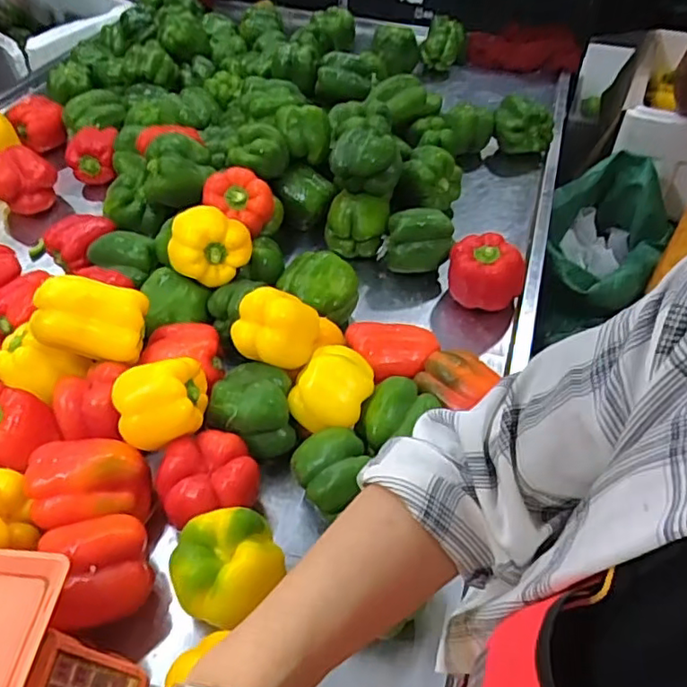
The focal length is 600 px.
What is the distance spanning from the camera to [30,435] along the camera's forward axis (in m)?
0.59

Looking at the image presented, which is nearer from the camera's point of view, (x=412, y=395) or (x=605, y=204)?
(x=412, y=395)

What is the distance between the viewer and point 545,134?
1.04 meters

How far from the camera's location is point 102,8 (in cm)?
145.3

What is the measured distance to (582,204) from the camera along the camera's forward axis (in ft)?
3.96

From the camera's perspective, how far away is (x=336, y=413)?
0.60 meters

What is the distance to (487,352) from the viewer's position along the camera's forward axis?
0.76 m

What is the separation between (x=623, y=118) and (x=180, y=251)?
1.00m

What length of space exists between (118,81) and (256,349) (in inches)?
30.13

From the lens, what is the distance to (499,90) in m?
1.35

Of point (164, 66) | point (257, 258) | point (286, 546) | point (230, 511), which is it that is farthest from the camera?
point (164, 66)

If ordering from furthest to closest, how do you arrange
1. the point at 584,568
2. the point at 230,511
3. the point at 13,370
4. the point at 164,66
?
the point at 164,66 → the point at 13,370 → the point at 230,511 → the point at 584,568

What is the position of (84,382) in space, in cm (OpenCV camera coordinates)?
(-26.9, 4.0, 62.1)

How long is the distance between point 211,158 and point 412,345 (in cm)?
41.5

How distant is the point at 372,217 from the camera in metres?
0.84

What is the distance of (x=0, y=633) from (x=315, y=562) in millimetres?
275

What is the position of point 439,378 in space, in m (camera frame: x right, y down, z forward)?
(0.103, 0.037, 0.642)

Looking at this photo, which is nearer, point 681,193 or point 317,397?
point 317,397

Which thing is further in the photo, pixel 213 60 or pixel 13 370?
pixel 213 60

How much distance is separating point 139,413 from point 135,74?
0.77 meters

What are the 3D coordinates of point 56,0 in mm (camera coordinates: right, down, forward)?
(-691, -824, 1437)

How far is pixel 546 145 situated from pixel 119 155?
0.72 metres

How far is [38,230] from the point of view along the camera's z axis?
37.07 inches
